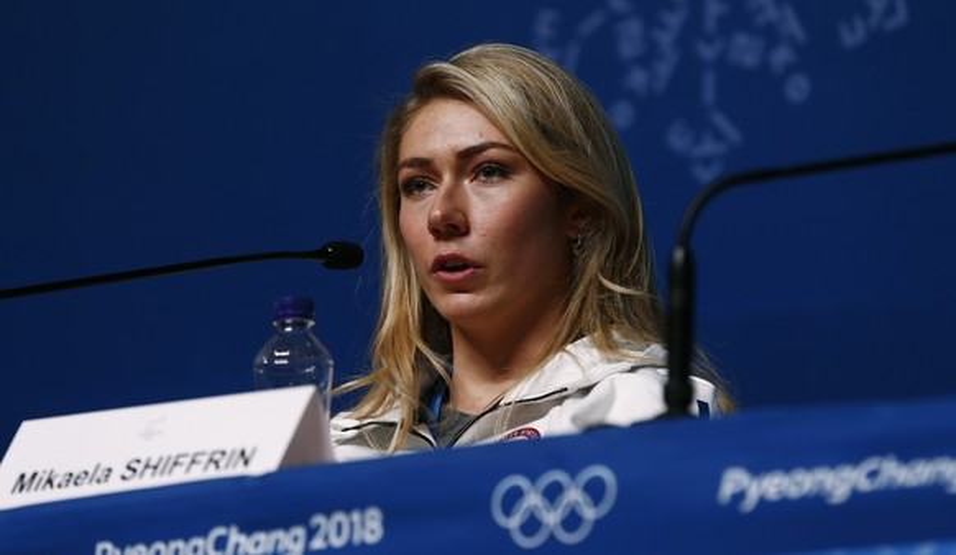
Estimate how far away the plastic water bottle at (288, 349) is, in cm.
568.7
